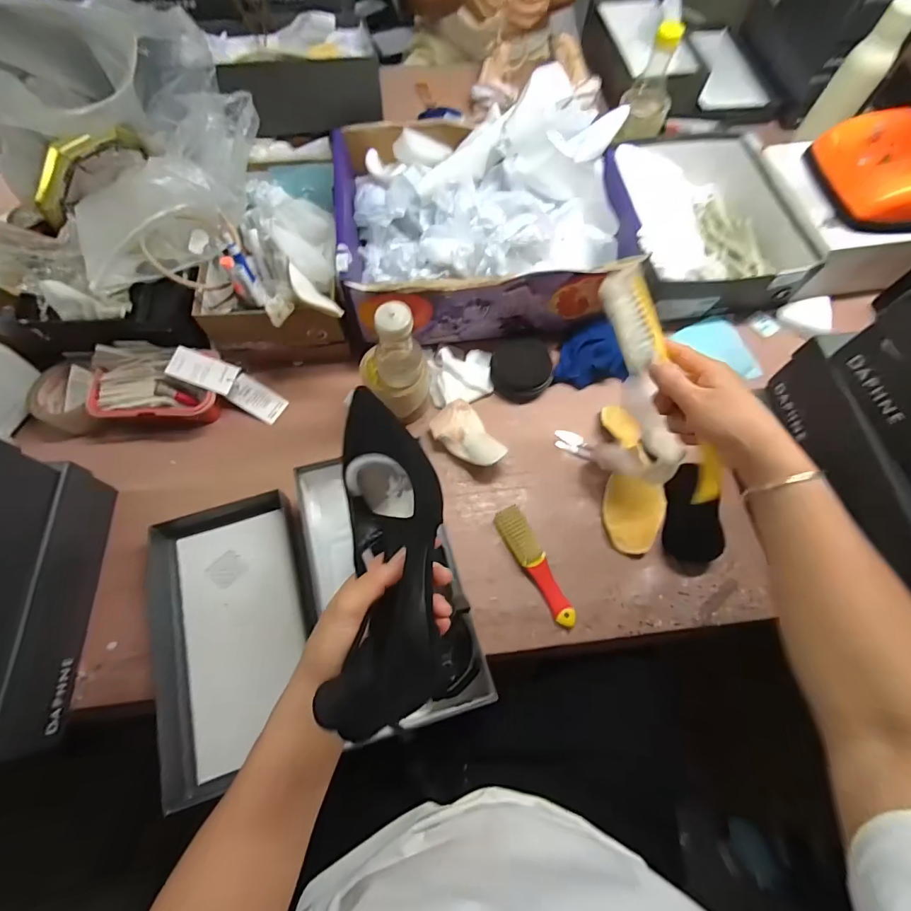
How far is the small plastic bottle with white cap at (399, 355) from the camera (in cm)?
57.3
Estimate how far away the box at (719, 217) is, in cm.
73.1
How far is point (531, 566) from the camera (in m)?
0.552
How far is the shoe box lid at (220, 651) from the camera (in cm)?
53.4
